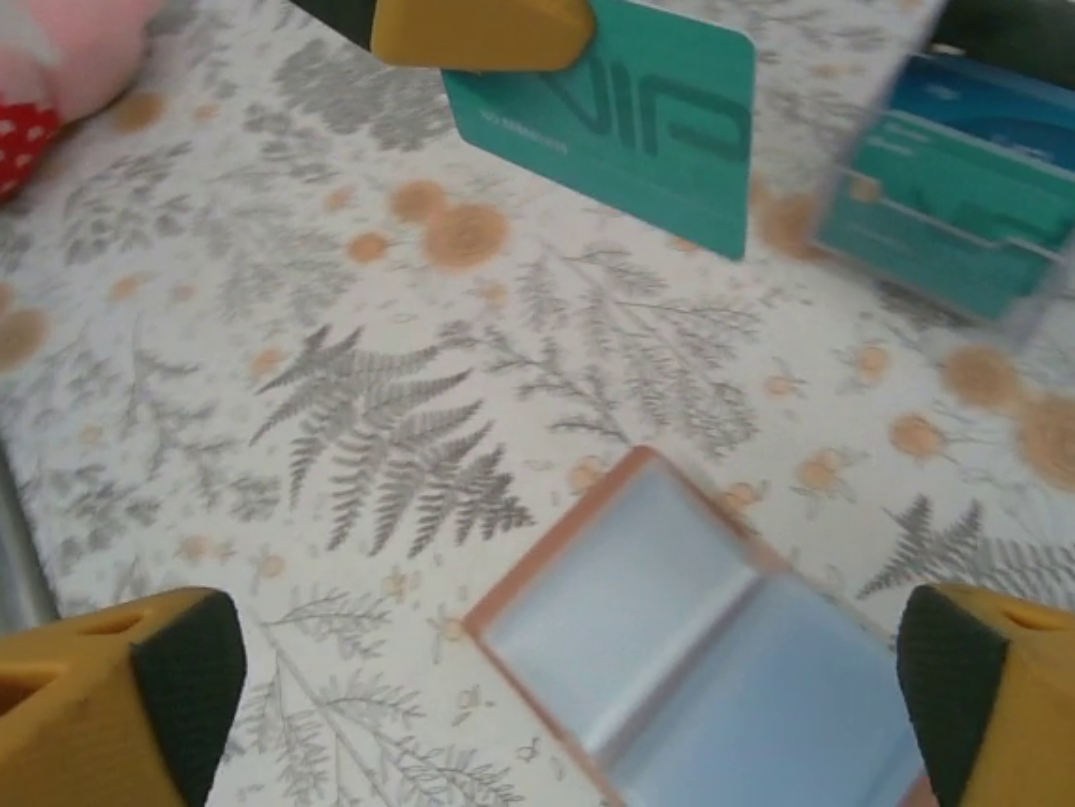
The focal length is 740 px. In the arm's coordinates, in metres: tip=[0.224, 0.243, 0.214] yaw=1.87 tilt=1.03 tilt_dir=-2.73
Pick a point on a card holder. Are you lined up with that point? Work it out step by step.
Card holder: pixel (687, 667)
Going straight down, the gripper lands at: (670, 744)
Offset right in the picture ≈ 0.008 m
Offset up in the picture ≈ 0.025 m
Picture right, in the arm's axes = (cos(yaw), sin(yaw)) = (cos(1.87), sin(1.87)) = (-0.295, 0.956)
Picture up, in the arm's axes = (-sin(yaw), cos(yaw)) = (-0.956, -0.295)
Move = offset right · picture right + offset up · picture up = 0.008 · (-0.295, 0.956) + 0.025 · (-0.956, -0.295) = (-0.026, 0.000) m
New position = tip + move = (0.224, 0.243) + (-0.026, 0.000) = (0.198, 0.243) m
Length of the move = √((-0.026)² + 0.000²) = 0.026 m
Lined up (within 0.02 m)? 0.026 ≥ 0.02, so no
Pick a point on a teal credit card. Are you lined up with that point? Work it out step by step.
Teal credit card: pixel (642, 126)
Going straight down, the gripper lands at: (670, 744)
Offset right in the picture ≈ 0.013 m, ignoring height (the point only appears left of the landing spot because of the viewpoint)
Offset up in the picture ≈ 0.096 m
Picture right, in the arm's axes = (cos(yaw), sin(yaw)) = (cos(1.87), sin(1.87)) = (-0.295, 0.956)
Picture up, in the arm's axes = (-sin(yaw), cos(yaw)) = (-0.956, -0.295)
Move = offset right · picture right + offset up · picture up = 0.013 · (-0.295, 0.956) + 0.096 · (-0.956, -0.295) = (-0.096, -0.016) m
New position = tip + move = (0.224, 0.243) + (-0.096, -0.016) = (0.128, 0.227) m
Length of the move = √((-0.096)² + (-0.016)²) = 0.097 m
Lined up (within 0.02 m)? 0.097 ≥ 0.02, so no
